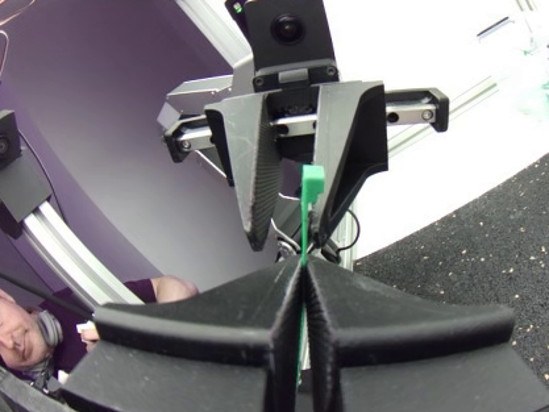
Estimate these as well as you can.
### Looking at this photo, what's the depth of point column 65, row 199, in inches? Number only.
43.1

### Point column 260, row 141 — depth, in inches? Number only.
4.8

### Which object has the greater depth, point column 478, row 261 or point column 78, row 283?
point column 478, row 261

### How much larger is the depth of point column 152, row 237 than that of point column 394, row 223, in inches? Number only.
31.7

